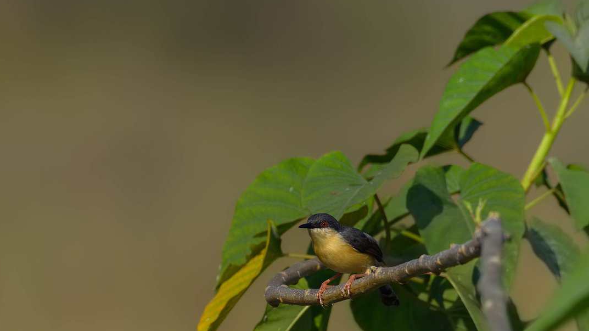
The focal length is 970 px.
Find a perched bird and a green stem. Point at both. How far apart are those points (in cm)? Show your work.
Perched bird: pixel (346, 252), depth ≈ 72.8 cm
Green stem: pixel (548, 138), depth ≈ 72.3 cm
Gap across the image ≈ 17.2 cm
Depth gap = 72.8 - 72.3 = 0.5 cm
Straight-line distance = √(gap across the image² + depth gap²) = √(17.2² + 0.5²) = 17.2 cm
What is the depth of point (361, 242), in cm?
74.5
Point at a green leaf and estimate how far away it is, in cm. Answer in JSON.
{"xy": [459, 223], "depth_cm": 65.7}
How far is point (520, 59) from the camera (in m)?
0.685
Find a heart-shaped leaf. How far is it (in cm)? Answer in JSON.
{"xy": [235, 290], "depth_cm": 66.0}
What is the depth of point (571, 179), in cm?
66.9
